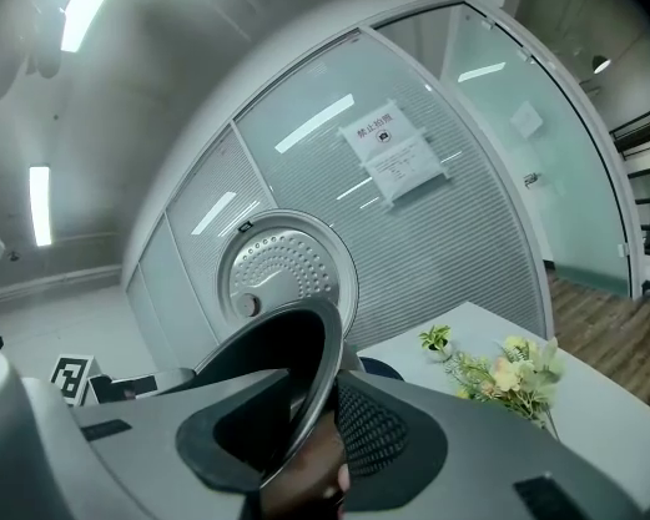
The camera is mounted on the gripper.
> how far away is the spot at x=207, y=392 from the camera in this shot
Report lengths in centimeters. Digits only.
6.0
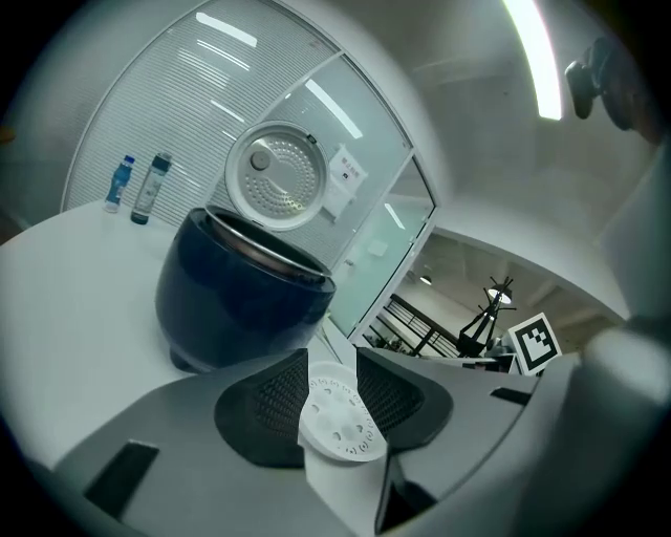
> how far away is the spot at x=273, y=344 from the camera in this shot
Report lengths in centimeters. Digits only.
17.3
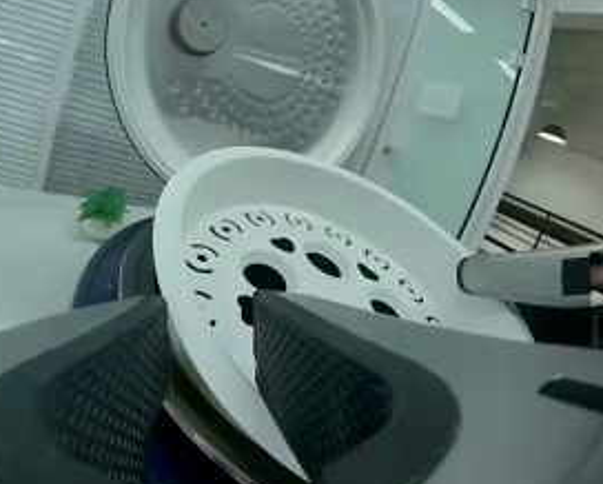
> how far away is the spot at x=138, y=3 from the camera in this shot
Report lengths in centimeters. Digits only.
15.7
